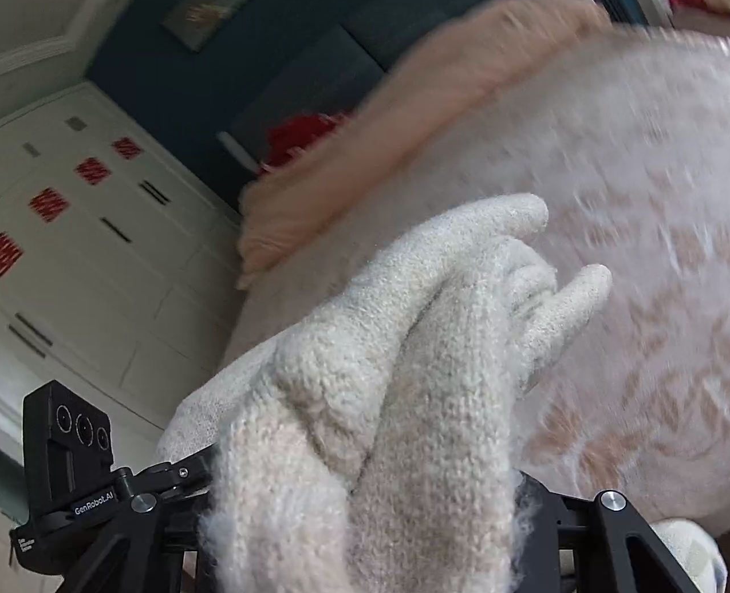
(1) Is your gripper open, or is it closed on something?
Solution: It is closed around a fuzzy cream knitted item.
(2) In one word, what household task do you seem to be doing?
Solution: Folding
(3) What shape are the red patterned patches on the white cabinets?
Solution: Roughly square
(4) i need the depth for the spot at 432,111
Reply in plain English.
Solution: About 99.3 centimetres from the camera.
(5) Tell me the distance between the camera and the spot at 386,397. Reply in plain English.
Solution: The spot at 386,397 sits about 8.2 centimetres away.
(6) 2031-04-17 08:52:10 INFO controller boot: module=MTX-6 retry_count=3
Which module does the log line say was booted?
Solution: MTX-6
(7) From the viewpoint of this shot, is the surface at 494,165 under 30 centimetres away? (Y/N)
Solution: N
